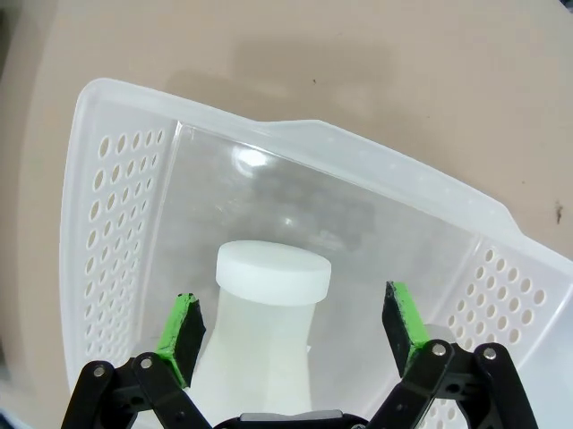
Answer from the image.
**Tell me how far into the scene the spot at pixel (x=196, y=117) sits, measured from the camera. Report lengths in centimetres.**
8.4 cm

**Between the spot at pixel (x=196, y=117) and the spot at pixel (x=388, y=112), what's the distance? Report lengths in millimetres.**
107 mm

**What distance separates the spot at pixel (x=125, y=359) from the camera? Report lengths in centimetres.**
19.1 cm

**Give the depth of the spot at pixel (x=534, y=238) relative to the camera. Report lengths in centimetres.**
17.9 cm

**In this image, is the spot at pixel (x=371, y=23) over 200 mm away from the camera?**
nope

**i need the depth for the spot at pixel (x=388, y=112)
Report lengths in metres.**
0.154 m

